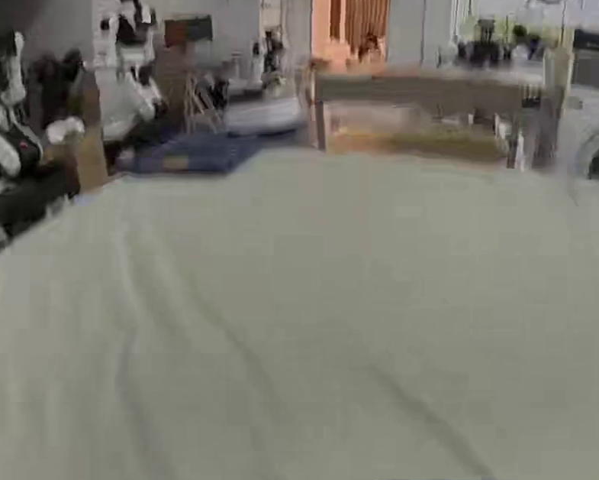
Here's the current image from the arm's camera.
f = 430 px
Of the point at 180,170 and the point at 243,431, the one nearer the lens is the point at 243,431.
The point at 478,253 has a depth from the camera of 513 mm.
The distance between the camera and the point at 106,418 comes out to 338 mm.
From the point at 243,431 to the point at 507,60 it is 2734 mm.
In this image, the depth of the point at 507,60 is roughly 2371 mm.
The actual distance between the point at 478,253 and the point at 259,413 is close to 340 mm.
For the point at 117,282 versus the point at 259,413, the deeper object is the point at 117,282.
